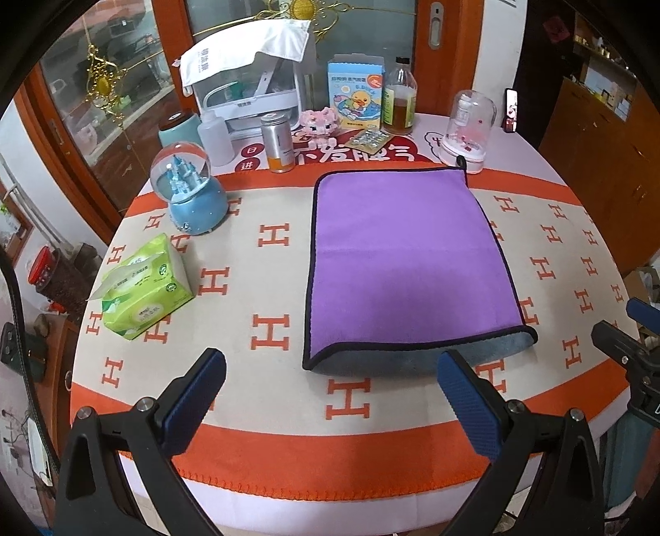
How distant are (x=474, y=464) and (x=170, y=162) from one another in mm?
550

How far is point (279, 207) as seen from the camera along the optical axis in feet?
1.300

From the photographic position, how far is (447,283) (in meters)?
0.307

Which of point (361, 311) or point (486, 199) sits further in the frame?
point (486, 199)

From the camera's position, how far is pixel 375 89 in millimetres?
438

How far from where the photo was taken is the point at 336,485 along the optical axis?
0.645 feet

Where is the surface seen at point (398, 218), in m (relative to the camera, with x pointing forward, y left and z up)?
(0.366, -0.106, 0.092)

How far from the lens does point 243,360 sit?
0.272 meters

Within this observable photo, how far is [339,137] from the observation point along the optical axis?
0.517 metres

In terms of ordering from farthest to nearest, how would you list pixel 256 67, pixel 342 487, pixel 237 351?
pixel 256 67
pixel 237 351
pixel 342 487

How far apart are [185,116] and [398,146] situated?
47.6 cm

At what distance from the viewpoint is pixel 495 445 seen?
5.5 centimetres

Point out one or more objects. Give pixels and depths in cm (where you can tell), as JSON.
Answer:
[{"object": "blue snow globe", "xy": [188, 194], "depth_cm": 32.2}, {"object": "table", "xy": [289, 450], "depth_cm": 21.9}, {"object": "glass dome", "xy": [468, 128]}, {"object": "purple towel", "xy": [404, 264], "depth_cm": 32.4}, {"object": "green tissue pack", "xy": [142, 287], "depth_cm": 25.9}, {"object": "can", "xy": [279, 142], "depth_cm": 39.4}]

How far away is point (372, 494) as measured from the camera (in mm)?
188

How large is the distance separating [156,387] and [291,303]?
21.7 centimetres

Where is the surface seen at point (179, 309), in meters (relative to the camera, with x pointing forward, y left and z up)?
(0.309, 0.208, -0.042)

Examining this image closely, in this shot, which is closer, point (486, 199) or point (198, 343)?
point (198, 343)

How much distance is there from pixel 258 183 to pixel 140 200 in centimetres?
31.6
